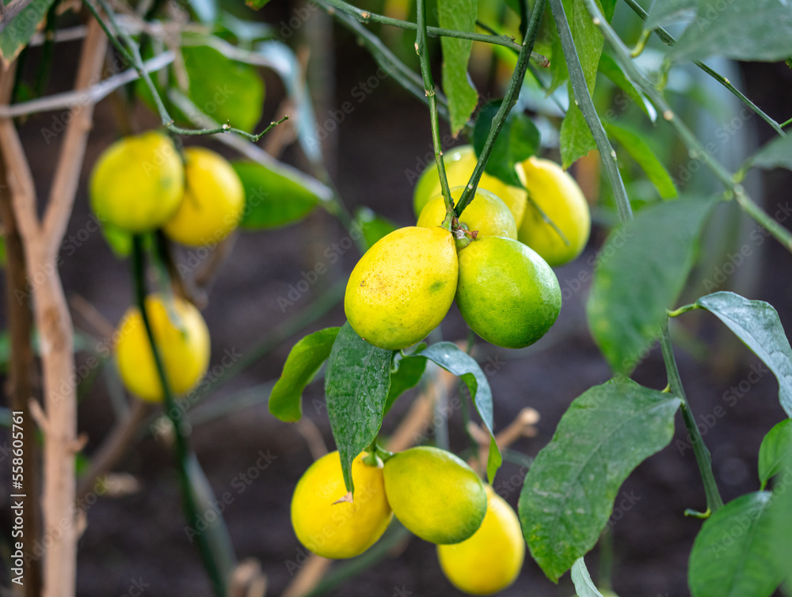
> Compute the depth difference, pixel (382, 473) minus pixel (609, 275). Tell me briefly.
Around 15.6 cm deeper.
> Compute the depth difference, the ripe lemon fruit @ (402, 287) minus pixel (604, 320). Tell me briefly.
Around 6.9 cm deeper.
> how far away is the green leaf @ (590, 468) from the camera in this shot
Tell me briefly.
I'd estimate 46.9 cm.
